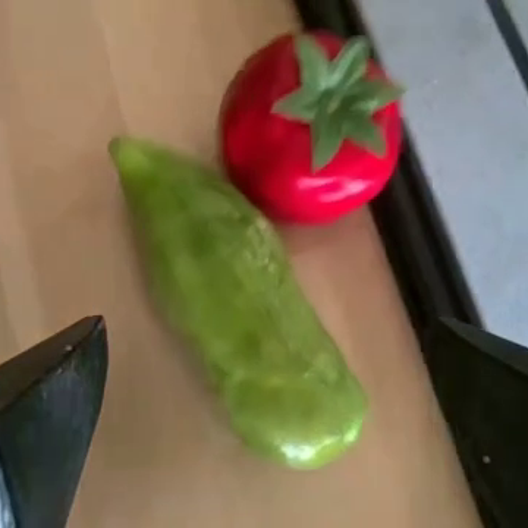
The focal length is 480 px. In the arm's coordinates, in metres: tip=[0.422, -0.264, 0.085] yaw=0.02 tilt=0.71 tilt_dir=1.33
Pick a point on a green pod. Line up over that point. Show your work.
Green pod: pixel (226, 291)
Spot straight below the gripper: (221, 366)
Gap right in the picture ~ 0.000 m
Gap up in the picture ~ 0.023 m
Picture right, in the arm's axes = (cos(yaw), sin(yaw)) = (cos(0.02), sin(0.02)) = (1.000, 0.020)
Picture up, in the arm's axes = (-sin(yaw), cos(yaw)) = (-0.020, 1.000)
Move = gap right * picture right + gap up * picture up = 0.000 * (1.000, 0.020) + 0.023 * (-0.020, 1.000) = (0.000, 0.023) m
Goal = tip + move = (0.422, -0.264) + (0.000, 0.023) = (0.422, -0.241) m
Length of the move = sqrt(0.000**2 + 0.023**2) = 0.023 m
Lined up before the move (within 0.02 m)? 0.023 >= 0.02, so no
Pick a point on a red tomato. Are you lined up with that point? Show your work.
Red tomato: pixel (304, 195)
Spot straight below the gripper: (221, 366)
Gap right in the picture ~ 0.026 m
Gap up in the picture ~ 0.057 m
Picture right, in the arm's axes = (cos(yaw), sin(yaw)) = (cos(0.02), sin(0.02)) = (1.000, 0.020)
Picture up, in the arm's axes = (-sin(yaw), cos(yaw)) = (-0.020, 1.000)
Move = gap right * picture right + gap up * picture up = 0.026 * (1.000, 0.020) + 0.057 * (-0.020, 1.000) = (0.025, 0.058) m
Goal = tip + move = (0.422, -0.264) + (0.025, 0.058) = (0.447, -0.206) m
Length of the move = sqrt(0.025**2 + 0.058**2) = 0.063 m
Lined up (within 0.02 m)? 0.063 >= 0.02, so no
